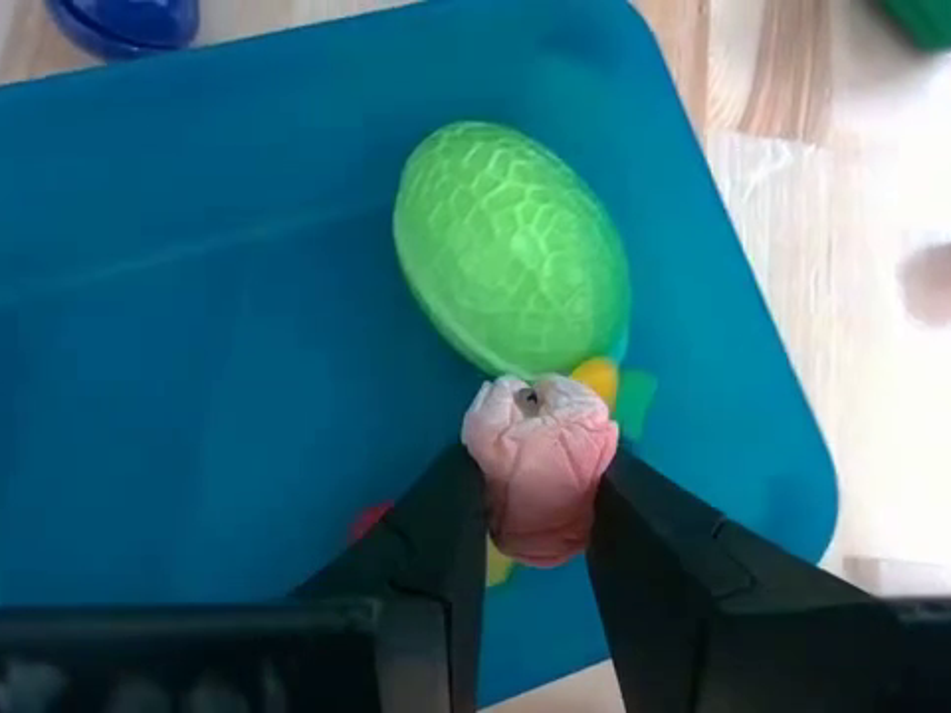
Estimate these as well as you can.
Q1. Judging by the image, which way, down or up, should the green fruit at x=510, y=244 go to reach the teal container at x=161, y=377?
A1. down

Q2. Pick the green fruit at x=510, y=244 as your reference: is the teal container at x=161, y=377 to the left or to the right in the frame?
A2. left

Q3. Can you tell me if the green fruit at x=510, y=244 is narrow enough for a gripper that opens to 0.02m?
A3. no

